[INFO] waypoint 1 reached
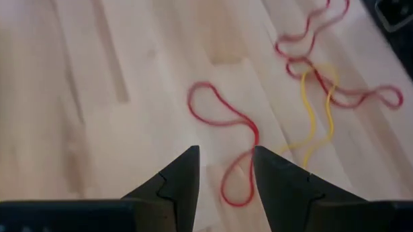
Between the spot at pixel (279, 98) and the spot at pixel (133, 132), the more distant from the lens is the spot at pixel (279, 98).
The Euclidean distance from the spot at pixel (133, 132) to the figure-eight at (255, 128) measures 115 millimetres.
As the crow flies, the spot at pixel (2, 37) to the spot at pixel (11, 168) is 126 millimetres.
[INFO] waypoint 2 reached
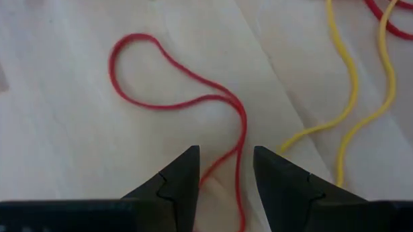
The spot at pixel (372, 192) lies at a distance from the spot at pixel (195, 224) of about 94 millimetres.
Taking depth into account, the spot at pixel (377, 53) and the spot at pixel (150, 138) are 136 millimetres apart.
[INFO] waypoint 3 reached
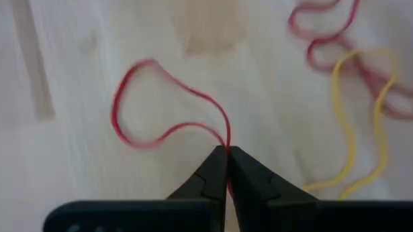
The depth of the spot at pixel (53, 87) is 136 millimetres.
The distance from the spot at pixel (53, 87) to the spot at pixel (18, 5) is 65 millimetres.
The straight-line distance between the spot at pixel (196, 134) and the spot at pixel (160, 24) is 80 millimetres.
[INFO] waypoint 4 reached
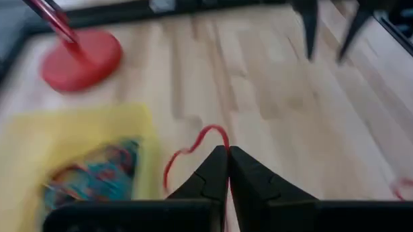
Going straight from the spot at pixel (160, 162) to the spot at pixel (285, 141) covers 169 millimetres.
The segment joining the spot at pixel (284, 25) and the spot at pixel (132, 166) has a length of 388 millimetres.
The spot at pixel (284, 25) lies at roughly 437 millimetres from the camera.
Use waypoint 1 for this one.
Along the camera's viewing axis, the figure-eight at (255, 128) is 214 millimetres out.
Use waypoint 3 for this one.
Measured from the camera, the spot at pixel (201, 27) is 150 millimetres away.
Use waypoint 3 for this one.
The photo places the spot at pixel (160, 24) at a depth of 149 millimetres.
